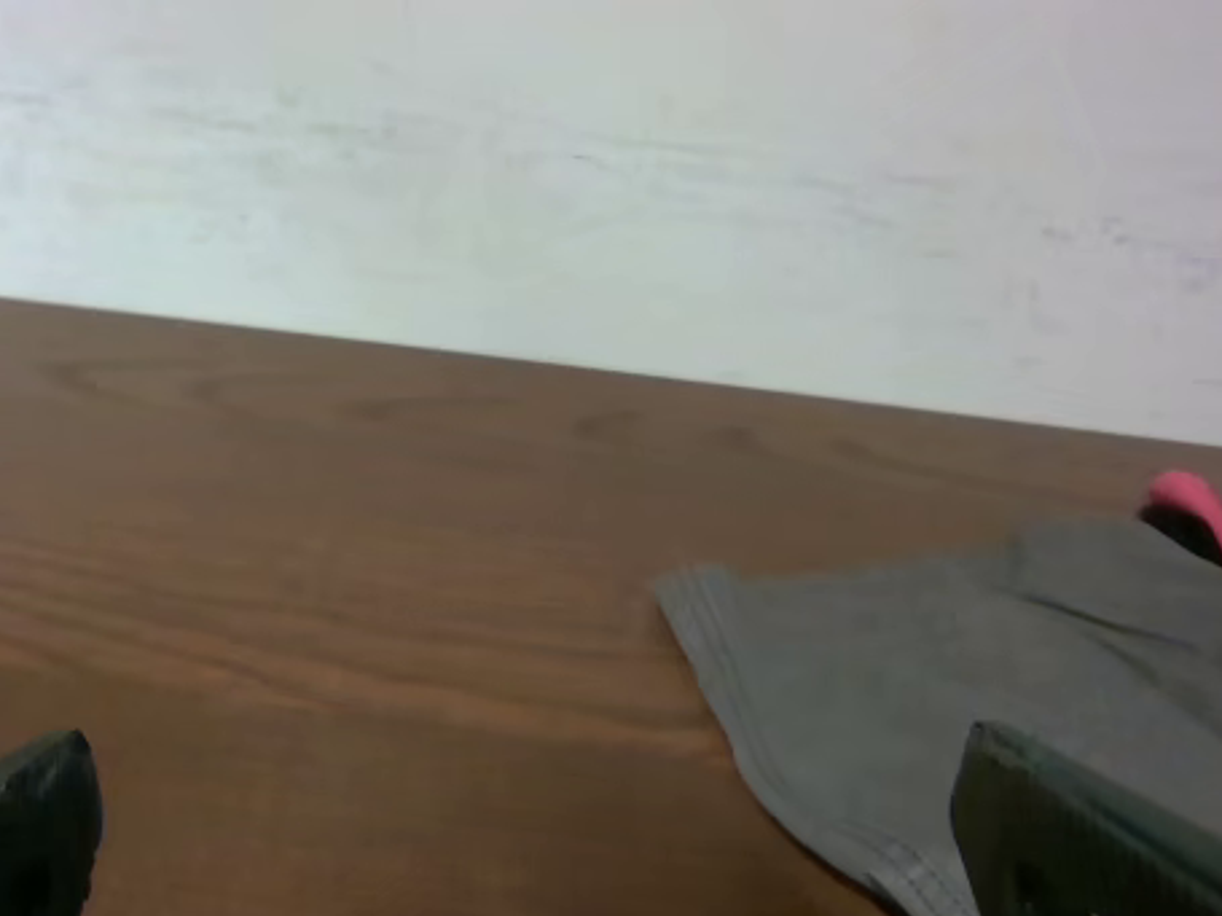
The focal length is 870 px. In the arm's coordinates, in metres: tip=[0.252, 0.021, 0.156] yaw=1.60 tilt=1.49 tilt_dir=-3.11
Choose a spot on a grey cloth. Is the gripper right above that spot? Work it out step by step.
Grey cloth: pixel (1078, 635)
Going straight down, the gripper lands: below the picture
Error right in the picture ≈ 0.258 m
Error up in the picture ≈ 0.241 m
Picture right, in the arm's axes = (cos(yaw), sin(yaw)) = (cos(1.60), sin(1.60)) = (-0.029, 1.000)
Picture up, in the arm's axes = (-sin(yaw), cos(yaw)) = (-1.000, -0.029)
Move = error right · picture right + error up · picture up = 0.258 · (-0.029, 1.000) + 0.241 · (-1.000, -0.029) = (-0.248, 0.251) m
New position = tip + move = (0.252, 0.021) + (-0.248, 0.251) = (0.004, 0.272) m
Length of the move = √((-0.248)² + 0.251²) = 0.353 m
Lined up (within 0.02 m)? 0.353 ≥ 0.02, so no
